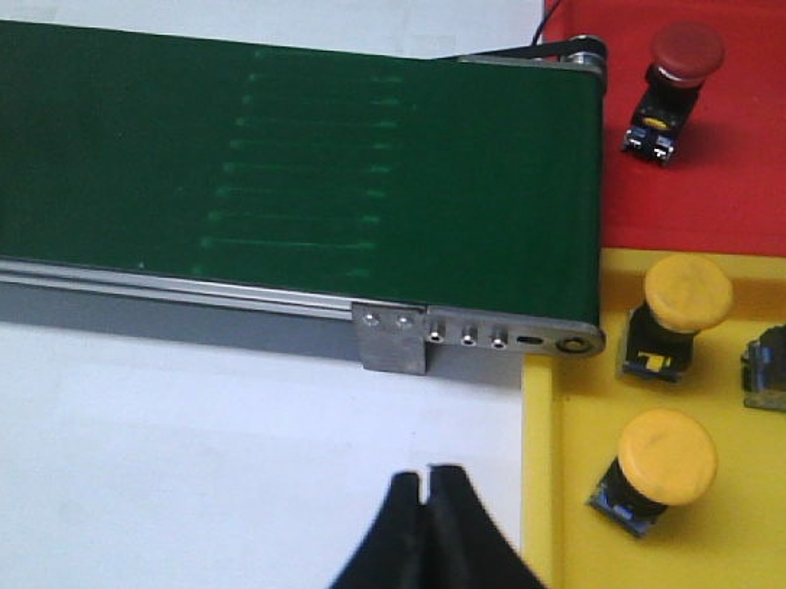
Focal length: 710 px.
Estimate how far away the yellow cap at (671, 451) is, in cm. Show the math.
Real span ≈ 3.7 cm
Opposite edges: (635, 488), (699, 424)
Apparent span = sqrt((699 - 635)^2 + (488 - 424)^2) = 91 px
Depth = focal length * real span / apparent span = 710 * 3.7 / 91 = 28.9 cm
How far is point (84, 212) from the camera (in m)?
0.34
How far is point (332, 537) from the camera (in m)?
0.34
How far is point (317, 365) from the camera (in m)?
0.38
